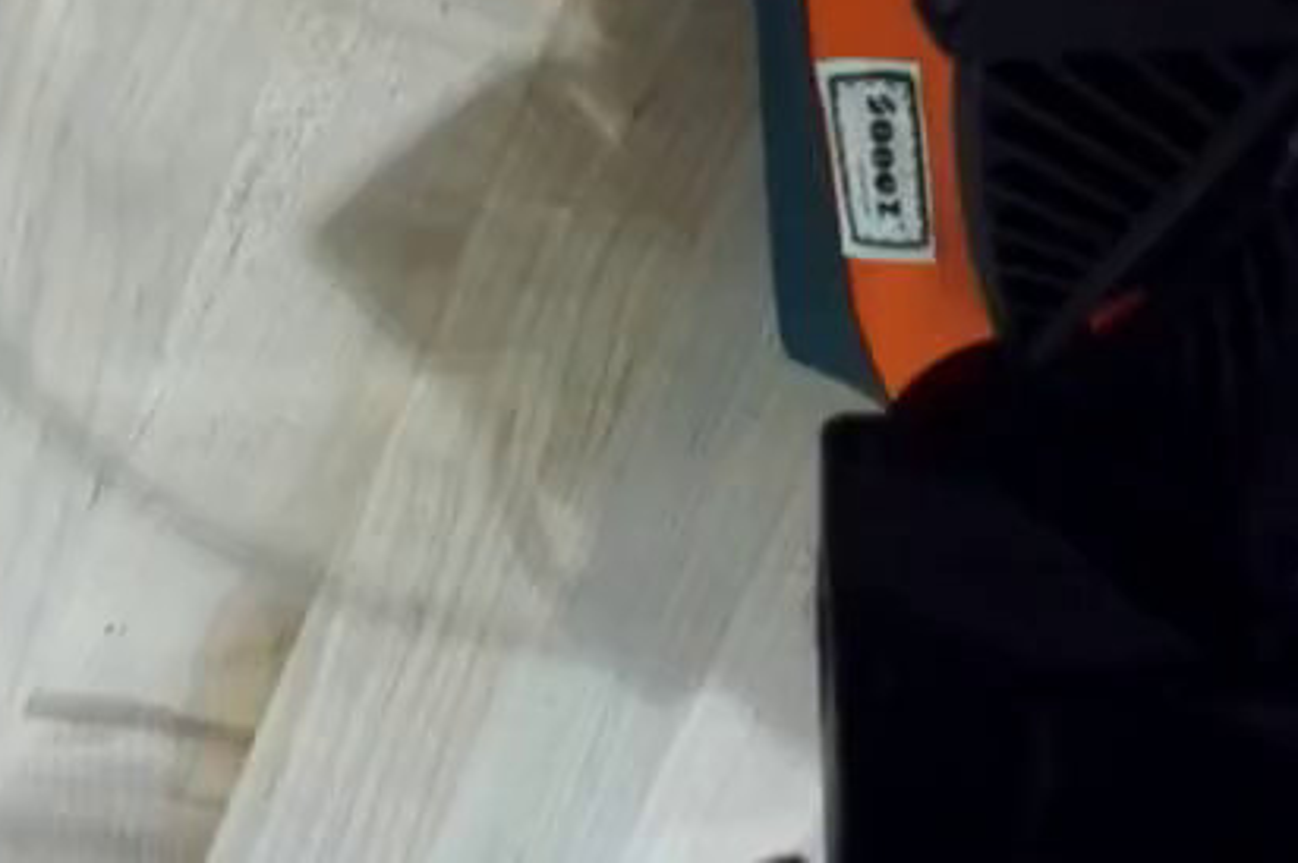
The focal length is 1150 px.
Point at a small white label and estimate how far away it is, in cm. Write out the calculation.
Pixel: (867, 89)
Opposite edges: (866, 60), (886, 261)
Size in the image = sqrt((886 - 866)^2 + (261 - 60)^2) = 202 px
Actual size: about 3.1 cm
Depth = focal length * actual size / size in the image = 1150 * 3.1 / 202 = 17.6 cm
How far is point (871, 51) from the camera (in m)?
0.17
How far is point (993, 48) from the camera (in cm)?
16.8
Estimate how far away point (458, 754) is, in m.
0.27
